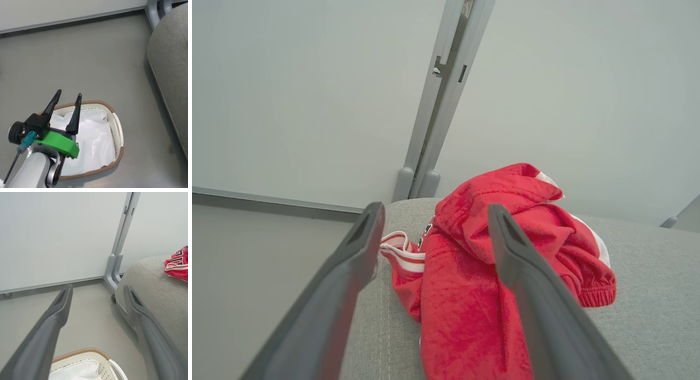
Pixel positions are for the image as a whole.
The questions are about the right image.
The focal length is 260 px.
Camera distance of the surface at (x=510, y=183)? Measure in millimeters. 208 mm.
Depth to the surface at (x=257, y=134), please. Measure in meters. 0.559 m.
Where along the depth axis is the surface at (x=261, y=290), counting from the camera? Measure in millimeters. 528 mm.
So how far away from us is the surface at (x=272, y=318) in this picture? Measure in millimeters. 491 mm.
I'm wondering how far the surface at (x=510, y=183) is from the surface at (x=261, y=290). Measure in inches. 23.9 in.
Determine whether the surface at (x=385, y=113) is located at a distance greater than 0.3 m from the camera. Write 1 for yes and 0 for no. 1
